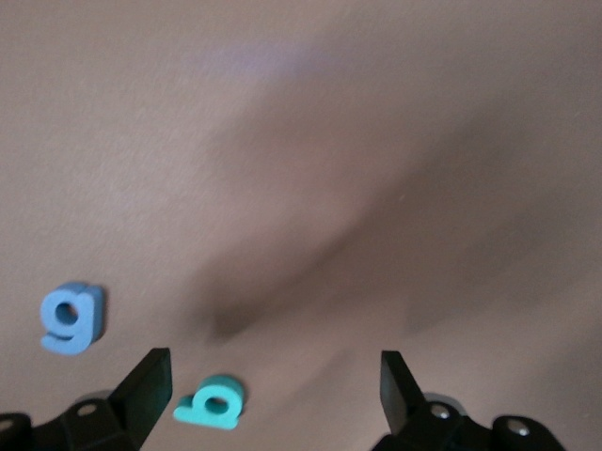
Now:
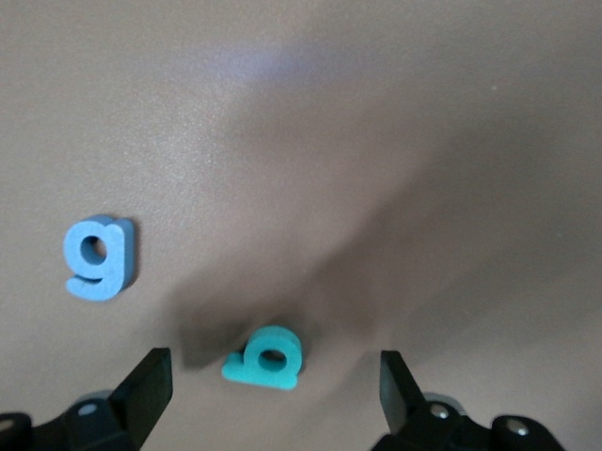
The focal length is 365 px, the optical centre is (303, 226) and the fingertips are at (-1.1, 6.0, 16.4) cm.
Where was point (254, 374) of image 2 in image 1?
[200, 416]
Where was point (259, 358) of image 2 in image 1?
[205, 403]
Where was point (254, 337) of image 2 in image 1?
[202, 386]
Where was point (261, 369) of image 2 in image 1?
[206, 412]
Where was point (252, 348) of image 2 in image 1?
[200, 395]
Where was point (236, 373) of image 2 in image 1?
[185, 415]
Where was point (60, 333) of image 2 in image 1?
[34, 378]
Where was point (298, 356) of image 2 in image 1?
[239, 402]
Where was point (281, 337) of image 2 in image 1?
[225, 387]
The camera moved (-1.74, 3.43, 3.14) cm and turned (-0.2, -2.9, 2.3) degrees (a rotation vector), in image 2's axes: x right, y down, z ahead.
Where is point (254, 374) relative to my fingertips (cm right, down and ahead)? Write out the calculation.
Match in image 1: (200, 416)
Lens distortion: small
Without the rotation = (200, 416) rotated by (0.2, 2.9, -2.3) degrees = (227, 416)
Disparity in y = 416 - 374 = 42 px
Pixels from centre = 416 - 226 = 190 px
Depth = (focal length * move down - pixels from centre * move ahead) / disparity = (365 * 3.43 - 190 * 3.14) / 42 = (1251.95 - 596.6) / 42 = 655.35 / 42 = 15.6 cm
Right of the camera = (x - centre x) * depth / focal length = (254 - 303) * 15.6 / 365 = -2.1 cm
Down from the camera = (y - centre y) * depth / focal length = (374 - 226) * 15.6 / 365 = 6.3 cm
From the fingertips = (right, down, depth) - fingertips = (-2.1, 6.3, 15.6) - (-1.1, 6.0, 16.4) = (-1.0, 0.3, -0.8) cm
Between the fingers? yes
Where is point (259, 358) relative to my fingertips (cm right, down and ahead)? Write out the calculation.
Match in image 1: (205, 403)
Lens distortion: small
Without the rotation = (205, 403) rotated by (0.2, 2.9, -2.3) degrees = (232, 403)
Disparity in y = 403 - 358 = 45 px
Pixels from centre = 403 - 226 = 177 px
Depth = (focal length * move down - pixels from centre * move ahead) / disparity = (365 * 3.43 - 177 * 3.14) / 45 = (1251.95 - 555.78) / 45 = 696.17 / 45 = 15.5 cm
Right of the camera = (x - centre x) * depth / focal length = (259 - 303) * 15.5 / 365 = -1.9 cm
Down from the camera = (y - centre y) * depth / focal length = (358 - 226) * 15.5 / 365 = 5.6 cm
From the fingertips = (right, down, depth) - fingertips = (-1.9, 5.6, 15.5) - (-1.1, 6.0, 16.4) = (-0.8, -0.4, -0.9) cm
Between the fingers? yes
